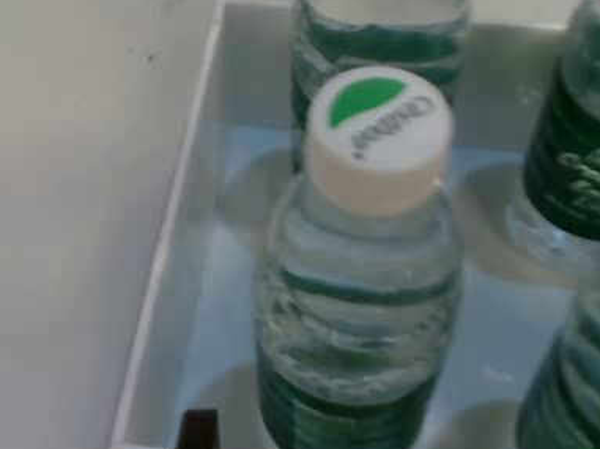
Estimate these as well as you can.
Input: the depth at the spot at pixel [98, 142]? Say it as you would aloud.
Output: Forty-six centimetres
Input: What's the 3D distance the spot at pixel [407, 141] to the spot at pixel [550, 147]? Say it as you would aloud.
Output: Seventeen centimetres
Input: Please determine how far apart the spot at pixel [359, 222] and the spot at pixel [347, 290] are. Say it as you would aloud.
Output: Two centimetres
